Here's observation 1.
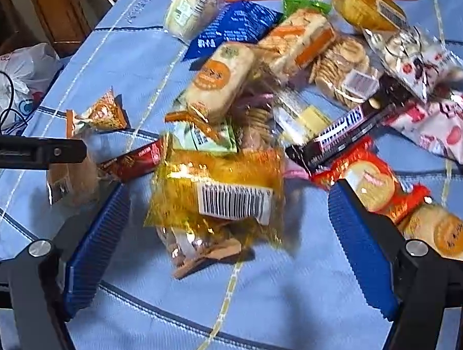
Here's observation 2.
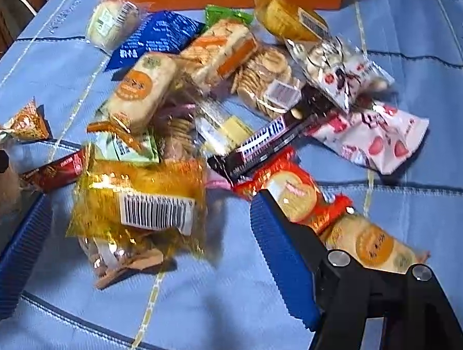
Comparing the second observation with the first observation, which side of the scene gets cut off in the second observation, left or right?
Left

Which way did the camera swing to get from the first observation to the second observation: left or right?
Right

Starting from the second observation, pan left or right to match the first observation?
Left

